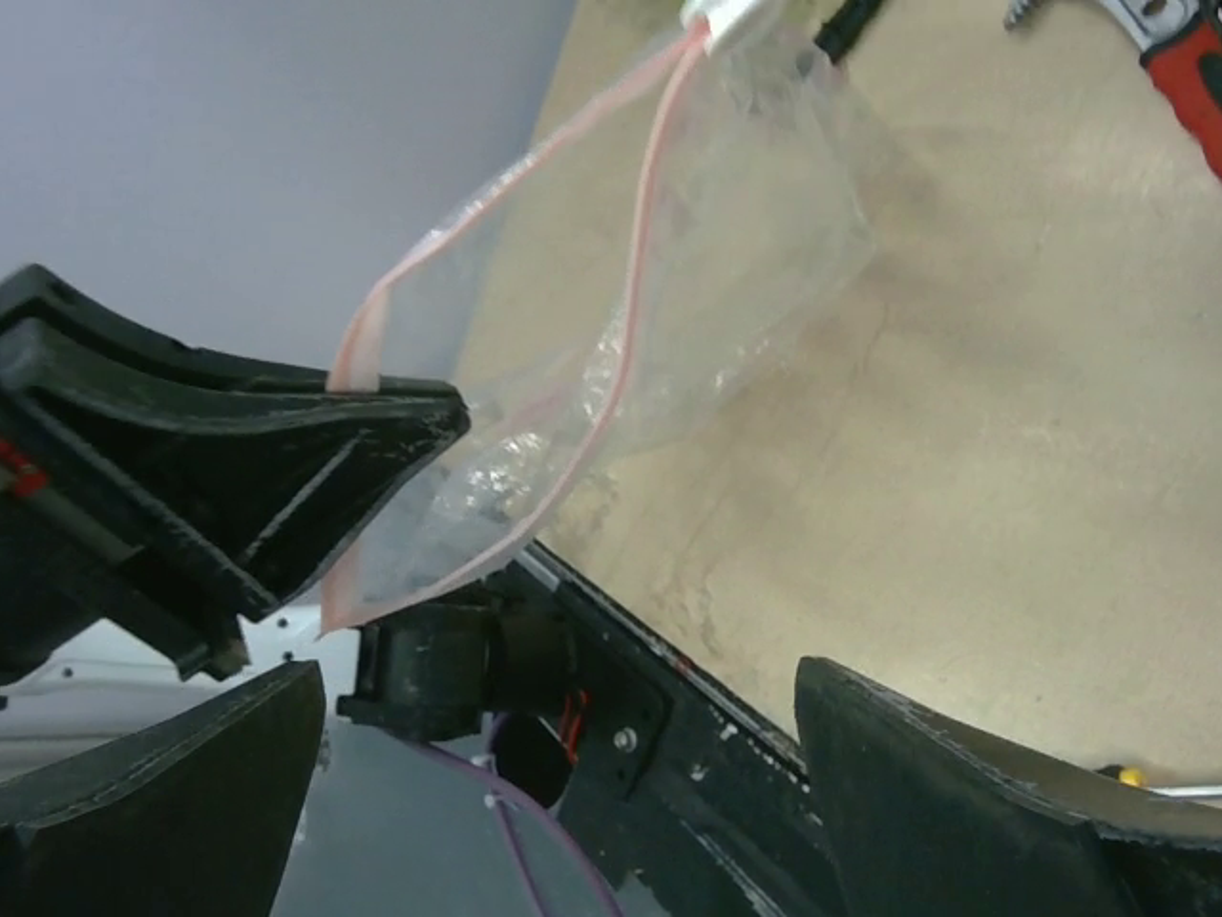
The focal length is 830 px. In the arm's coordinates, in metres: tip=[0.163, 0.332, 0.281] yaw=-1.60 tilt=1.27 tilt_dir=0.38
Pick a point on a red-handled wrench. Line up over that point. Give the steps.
Red-handled wrench: at (1200, 77)
Going straight down, the gripper lands at: (1119, 707)
Offset right in the image ~ 0.081 m
Offset up in the image ~ 0.222 m
Image right, in the arm's axes = (cos(yaw), sin(yaw)) = (cos(-1.60), sin(-1.60)) = (-0.029, -1.000)
Image up, in the arm's axes = (-sin(yaw), cos(yaw)) = (1.000, -0.029)
Move = offset right * image right + offset up * image up = 0.081 * (-0.029, -1.000) + 0.222 * (1.000, -0.029) = (0.220, -0.087) m
New position = tip + move = (0.163, 0.332) + (0.220, -0.087) = (0.383, 0.245) m
Length of the move = sqrt(0.220**2 + (-0.087)**2) = 0.237 m
Already lined up (within 0.02 m)? 0.237 >= 0.02, so no
